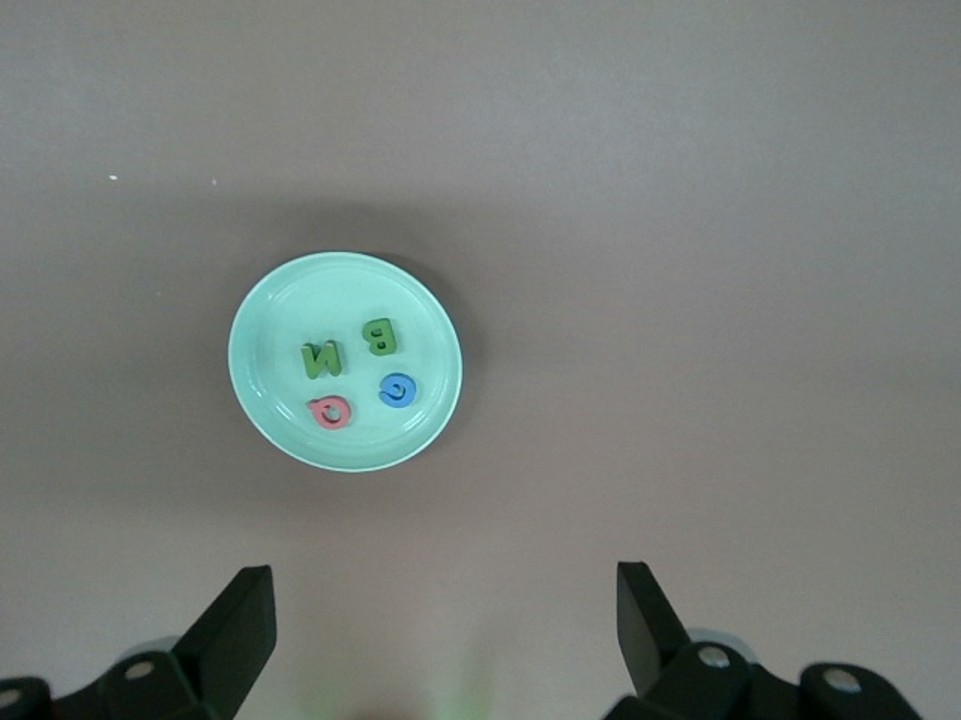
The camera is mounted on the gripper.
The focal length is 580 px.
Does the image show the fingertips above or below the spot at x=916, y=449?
below
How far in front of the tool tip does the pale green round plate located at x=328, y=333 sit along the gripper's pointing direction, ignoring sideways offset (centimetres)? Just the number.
35.1
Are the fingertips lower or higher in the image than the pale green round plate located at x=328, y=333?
lower
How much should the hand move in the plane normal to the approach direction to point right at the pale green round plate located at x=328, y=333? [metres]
left: 0.122; up: 0.045
